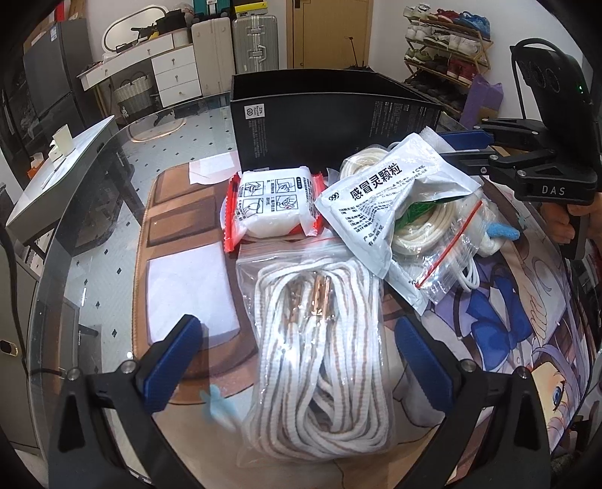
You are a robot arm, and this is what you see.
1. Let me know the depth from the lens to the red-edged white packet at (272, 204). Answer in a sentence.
The distance from the camera to the red-edged white packet at (272, 204) is 0.134m.
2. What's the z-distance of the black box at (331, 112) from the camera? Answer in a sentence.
The black box at (331, 112) sits 0.138m from the camera.
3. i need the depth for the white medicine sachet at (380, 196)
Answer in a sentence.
From where the picture was taken, the white medicine sachet at (380, 196) is about 0.121m away.
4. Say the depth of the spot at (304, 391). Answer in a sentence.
Seen from the camera, the spot at (304, 391) lies at a depth of 0.079m.
